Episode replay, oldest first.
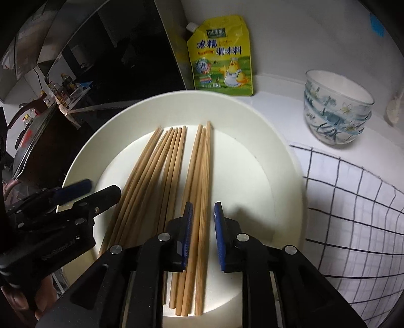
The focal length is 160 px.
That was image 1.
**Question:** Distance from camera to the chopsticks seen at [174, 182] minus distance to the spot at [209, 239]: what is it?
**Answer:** 37 millimetres.

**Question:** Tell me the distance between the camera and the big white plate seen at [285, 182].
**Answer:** 124 millimetres.

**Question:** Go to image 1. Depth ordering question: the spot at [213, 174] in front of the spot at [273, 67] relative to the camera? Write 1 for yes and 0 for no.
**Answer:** 1

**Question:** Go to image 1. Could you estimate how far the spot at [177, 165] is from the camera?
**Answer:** 196 millimetres.

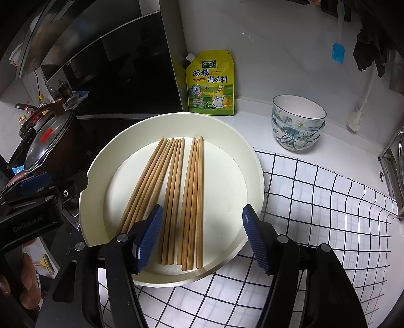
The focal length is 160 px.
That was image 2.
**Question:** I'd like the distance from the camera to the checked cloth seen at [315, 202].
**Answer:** 233 millimetres.

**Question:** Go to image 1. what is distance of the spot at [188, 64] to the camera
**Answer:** 262 millimetres.

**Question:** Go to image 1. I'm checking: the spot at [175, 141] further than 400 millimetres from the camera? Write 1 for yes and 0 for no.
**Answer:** 0

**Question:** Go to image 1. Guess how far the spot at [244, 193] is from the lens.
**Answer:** 165 millimetres.

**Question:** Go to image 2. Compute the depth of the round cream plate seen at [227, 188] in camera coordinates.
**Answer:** 248 millimetres.

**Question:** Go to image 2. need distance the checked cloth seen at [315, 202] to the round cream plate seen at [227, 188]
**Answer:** 176 millimetres.

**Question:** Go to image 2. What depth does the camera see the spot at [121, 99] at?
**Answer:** 406 millimetres.

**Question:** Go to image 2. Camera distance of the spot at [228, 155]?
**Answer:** 283 millimetres.

